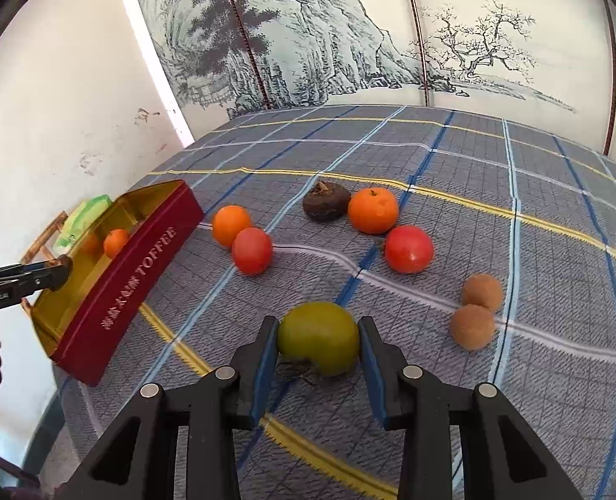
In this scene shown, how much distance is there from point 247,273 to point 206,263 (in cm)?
6.0

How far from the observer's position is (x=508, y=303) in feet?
0.400

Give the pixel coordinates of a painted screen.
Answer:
(319,40)

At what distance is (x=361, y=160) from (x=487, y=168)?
15.1 cm

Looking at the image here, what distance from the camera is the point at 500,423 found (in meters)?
0.046

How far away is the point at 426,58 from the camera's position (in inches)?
17.14

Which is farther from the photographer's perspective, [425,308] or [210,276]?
[210,276]

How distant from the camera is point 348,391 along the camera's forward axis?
0.374 feet

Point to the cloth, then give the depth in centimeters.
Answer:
(530, 207), 17.2 centimeters

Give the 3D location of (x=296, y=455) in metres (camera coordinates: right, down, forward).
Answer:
(-0.007, 0.096, 0.093)

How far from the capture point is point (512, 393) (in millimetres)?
85

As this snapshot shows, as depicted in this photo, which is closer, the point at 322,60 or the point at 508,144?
the point at 508,144

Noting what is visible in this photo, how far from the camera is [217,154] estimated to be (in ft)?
1.522

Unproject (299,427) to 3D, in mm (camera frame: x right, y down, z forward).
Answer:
(-5, 86, 104)

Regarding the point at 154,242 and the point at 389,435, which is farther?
the point at 154,242

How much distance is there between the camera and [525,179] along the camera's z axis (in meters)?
0.202

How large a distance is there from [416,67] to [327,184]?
0.517 m

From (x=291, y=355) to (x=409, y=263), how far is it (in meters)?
0.088

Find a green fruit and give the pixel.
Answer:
[317, 337]

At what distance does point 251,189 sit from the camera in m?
0.303
